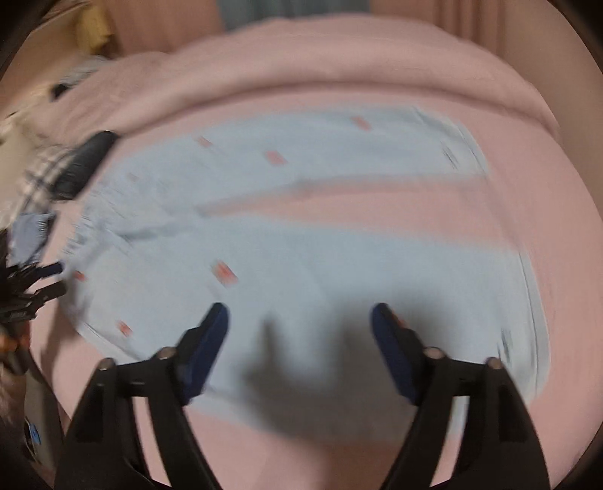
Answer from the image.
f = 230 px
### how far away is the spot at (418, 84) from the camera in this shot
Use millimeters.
257mm

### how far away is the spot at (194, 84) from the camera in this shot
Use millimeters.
324mm

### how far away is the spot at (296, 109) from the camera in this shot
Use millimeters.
301mm

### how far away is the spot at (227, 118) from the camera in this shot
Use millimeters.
332mm

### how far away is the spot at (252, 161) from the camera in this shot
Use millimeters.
259mm

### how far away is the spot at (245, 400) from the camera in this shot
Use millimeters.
135mm

